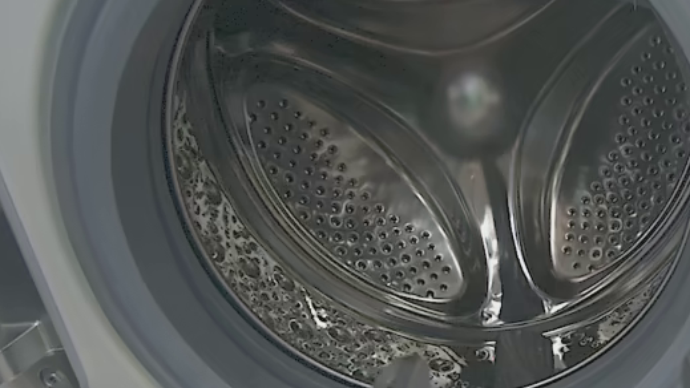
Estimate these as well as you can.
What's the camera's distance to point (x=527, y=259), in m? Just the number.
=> 0.681
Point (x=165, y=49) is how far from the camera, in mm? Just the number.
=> 368
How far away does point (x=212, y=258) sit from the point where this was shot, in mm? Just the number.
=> 416
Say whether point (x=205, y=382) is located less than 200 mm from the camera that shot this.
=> no
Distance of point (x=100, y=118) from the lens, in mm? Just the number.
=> 348
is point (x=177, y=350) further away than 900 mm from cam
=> no
